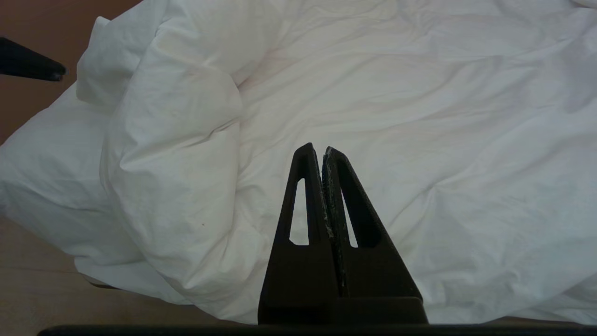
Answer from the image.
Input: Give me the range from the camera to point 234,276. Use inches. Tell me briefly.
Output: From where the picture was taken, point 234,276 is about 13.8 inches away.
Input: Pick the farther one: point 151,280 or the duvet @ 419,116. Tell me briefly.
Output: Of the pair point 151,280 and the duvet @ 419,116, the one farther out is point 151,280.
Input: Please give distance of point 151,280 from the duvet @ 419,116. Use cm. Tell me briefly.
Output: The 3D distance between point 151,280 and the duvet @ 419,116 comes to 56.6 centimetres.
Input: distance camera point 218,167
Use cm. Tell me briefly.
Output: The estimated depth of point 218,167 from the camera is 35.5 centimetres.
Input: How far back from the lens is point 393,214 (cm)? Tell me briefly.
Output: Point 393,214 appears at a camera distance of 37.3 centimetres.
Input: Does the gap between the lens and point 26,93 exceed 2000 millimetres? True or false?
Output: False.
